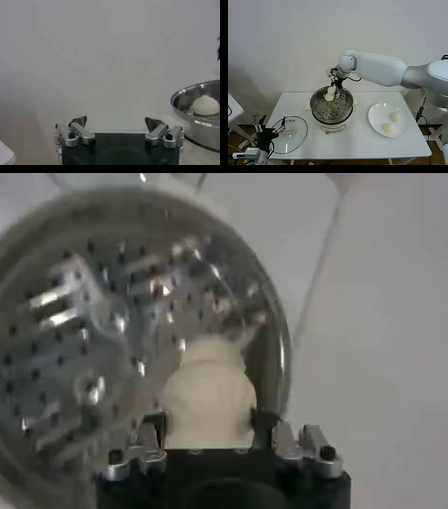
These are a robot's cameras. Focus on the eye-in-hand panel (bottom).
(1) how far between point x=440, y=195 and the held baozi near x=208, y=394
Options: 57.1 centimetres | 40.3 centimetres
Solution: 57.1 centimetres
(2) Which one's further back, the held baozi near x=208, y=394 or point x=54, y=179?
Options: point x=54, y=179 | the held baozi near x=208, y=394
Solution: point x=54, y=179
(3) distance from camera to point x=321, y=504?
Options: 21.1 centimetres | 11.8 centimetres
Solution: 11.8 centimetres
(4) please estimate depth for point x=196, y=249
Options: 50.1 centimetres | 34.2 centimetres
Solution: 34.2 centimetres
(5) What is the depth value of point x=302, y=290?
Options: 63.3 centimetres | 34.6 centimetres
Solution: 63.3 centimetres
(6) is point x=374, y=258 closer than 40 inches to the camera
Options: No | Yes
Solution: Yes
